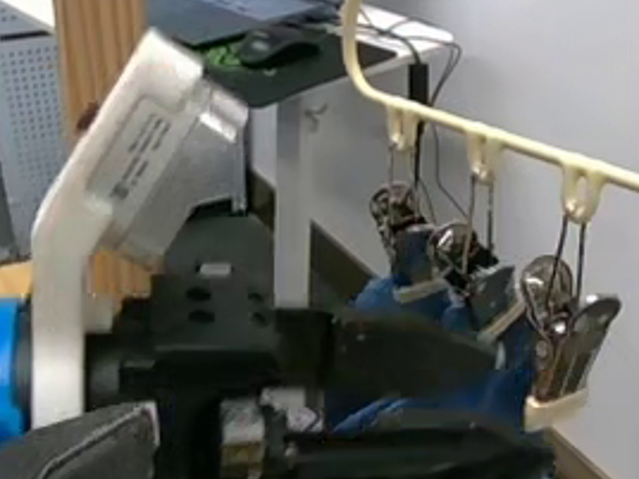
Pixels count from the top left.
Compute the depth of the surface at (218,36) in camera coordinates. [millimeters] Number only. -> 1197
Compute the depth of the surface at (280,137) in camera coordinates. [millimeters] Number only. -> 1255
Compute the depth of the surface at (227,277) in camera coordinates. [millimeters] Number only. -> 237
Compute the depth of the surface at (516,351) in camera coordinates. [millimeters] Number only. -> 262
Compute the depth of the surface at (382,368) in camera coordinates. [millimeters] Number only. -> 261
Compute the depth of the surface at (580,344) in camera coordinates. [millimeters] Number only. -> 254
